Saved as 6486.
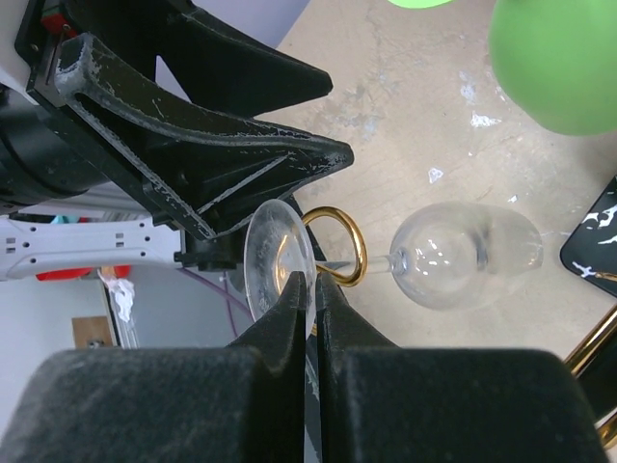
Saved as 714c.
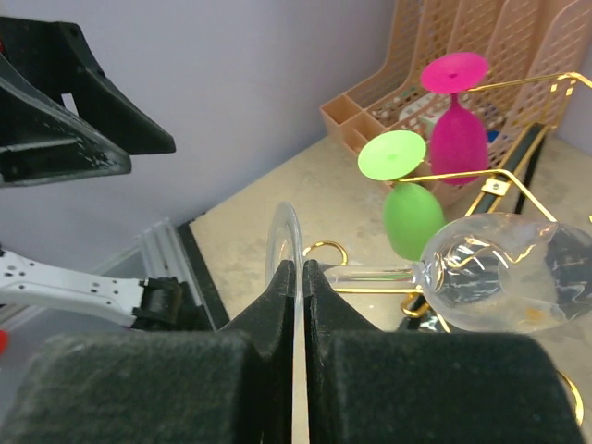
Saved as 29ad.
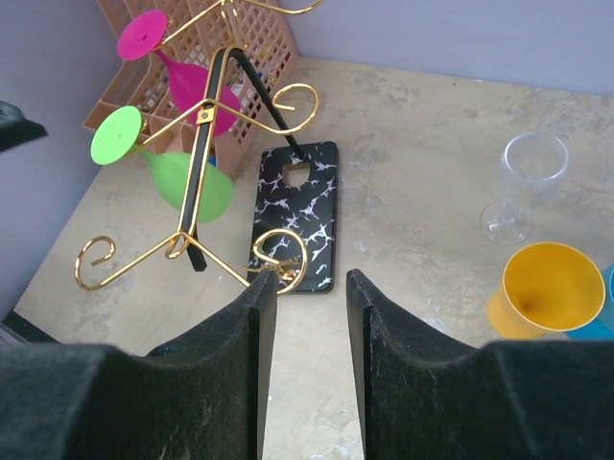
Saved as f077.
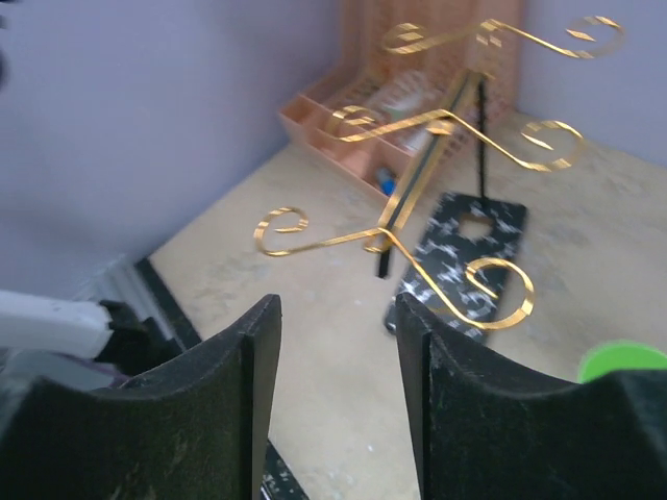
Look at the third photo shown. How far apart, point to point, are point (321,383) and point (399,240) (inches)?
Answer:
My estimate is 9.4 inches.
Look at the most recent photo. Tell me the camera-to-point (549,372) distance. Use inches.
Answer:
I'd say 20.1 inches.
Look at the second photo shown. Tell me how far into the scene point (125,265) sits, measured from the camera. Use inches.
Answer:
Approximately 32.7 inches.
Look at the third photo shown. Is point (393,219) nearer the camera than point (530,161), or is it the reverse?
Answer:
The nearer one is point (530,161).
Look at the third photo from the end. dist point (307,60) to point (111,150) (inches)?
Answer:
Around 24.7 inches.
